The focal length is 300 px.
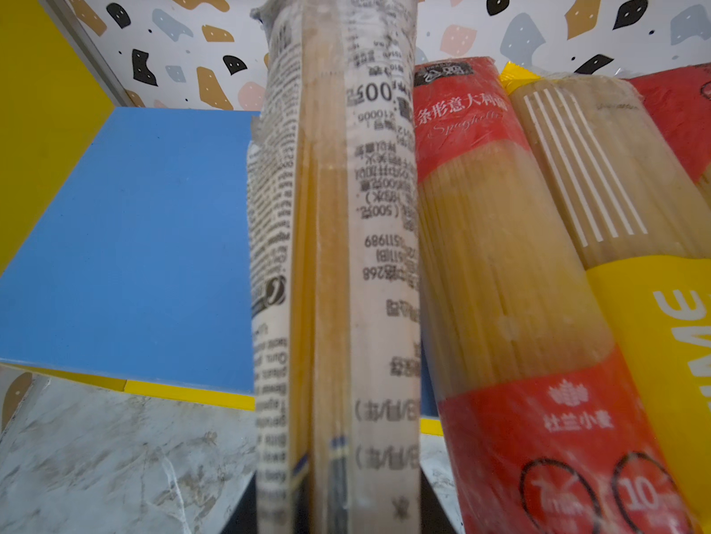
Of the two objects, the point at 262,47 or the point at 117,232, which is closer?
the point at 117,232

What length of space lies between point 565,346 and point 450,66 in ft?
0.590

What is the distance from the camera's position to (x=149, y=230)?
190 millimetres

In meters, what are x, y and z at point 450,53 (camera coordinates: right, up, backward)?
(0.098, 0.206, -0.323)

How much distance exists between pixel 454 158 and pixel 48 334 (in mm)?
241

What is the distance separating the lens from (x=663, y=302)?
0.122 metres

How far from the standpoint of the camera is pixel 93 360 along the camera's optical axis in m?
0.151

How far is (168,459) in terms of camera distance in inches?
10.01

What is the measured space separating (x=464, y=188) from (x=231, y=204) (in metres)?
0.144

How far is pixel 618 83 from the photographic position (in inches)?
7.83

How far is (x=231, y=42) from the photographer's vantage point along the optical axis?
33.6 centimetres

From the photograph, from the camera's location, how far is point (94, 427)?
0.268m

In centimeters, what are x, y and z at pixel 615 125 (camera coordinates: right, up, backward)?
(14.6, 7.4, -17.7)

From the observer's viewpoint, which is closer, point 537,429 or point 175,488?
point 537,429

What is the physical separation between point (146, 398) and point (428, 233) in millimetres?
305

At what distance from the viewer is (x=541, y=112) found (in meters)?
0.189

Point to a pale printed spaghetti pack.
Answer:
[334,277]

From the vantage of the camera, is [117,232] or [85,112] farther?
[85,112]
